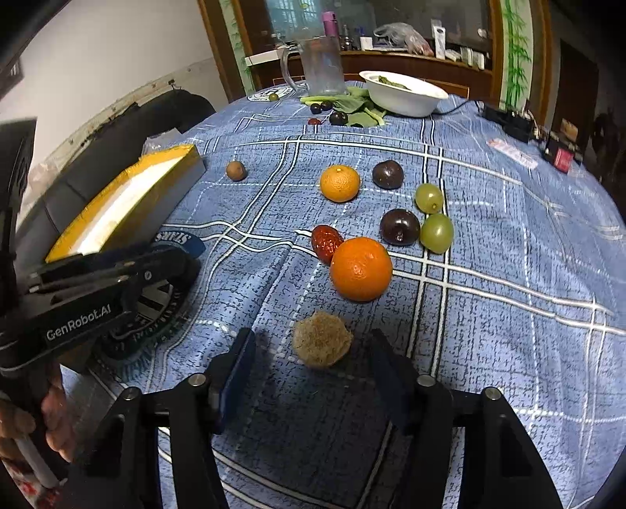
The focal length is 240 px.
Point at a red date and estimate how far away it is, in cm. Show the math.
Position in the image: (325, 242)
Endpoints: (316, 255), (332, 227)
Span in the image = √((332 − 316)² + (255 − 227)²) = 32 px
True span ≈ 2.2 cm
Depth = focal length × true span / span in the image = 240 × 2.2 / 32 = 16.5 cm
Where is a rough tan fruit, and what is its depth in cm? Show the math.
Position in the image: (321, 338)
Endpoints: (297, 355), (344, 323)
Span in the image = √((344 − 297)² + (355 − 323)²) = 57 px
True span ≈ 2.9 cm
Depth = focal length × true span / span in the image = 240 × 2.9 / 57 = 12.2 cm
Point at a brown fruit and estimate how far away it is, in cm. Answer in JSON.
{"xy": [235, 171], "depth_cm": 23.6}
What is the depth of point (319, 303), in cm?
14.3
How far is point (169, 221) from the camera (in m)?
0.227
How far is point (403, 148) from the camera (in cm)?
21.3
